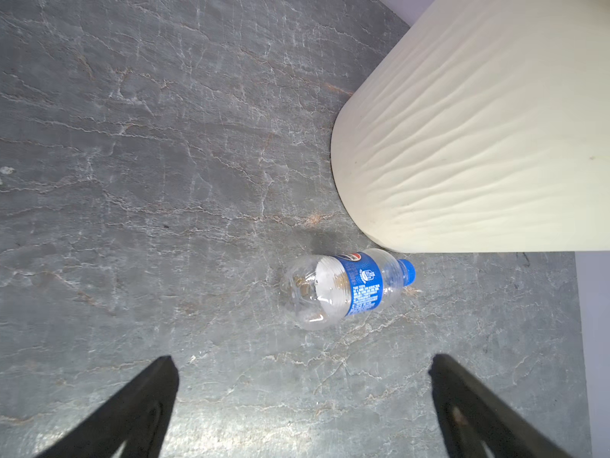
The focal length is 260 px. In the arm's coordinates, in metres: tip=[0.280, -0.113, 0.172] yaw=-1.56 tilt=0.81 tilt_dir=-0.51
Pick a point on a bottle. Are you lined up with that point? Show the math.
Bottle: at (330, 287)
Going straight down, the gripper lands at: (214, 322)
Error right in the image ≈ 0.080 m
Error up in the image ≈ 0.029 m
Image right, in the arm's axes = (cos(yaw), sin(yaw)) = (cos(-1.56), sin(-1.56)) = (0.011, -1.000)
Image up, in the arm's axes = (-sin(yaw), cos(yaw)) = (1.000, 0.011)
Move = error right × image right + error up × image up = 0.080 × (0.011, -1.000) + 0.029 × (1.000, 0.011) = (0.030, -0.080) m
Target = tip + move = (0.280, -0.113) + (0.030, -0.080) = (0.310, -0.193) m
Length of the move = √(0.030² + (-0.080)²) = 0.085 m
Lined up (within 0.02 m)? 0.085 ≥ 0.02, so no
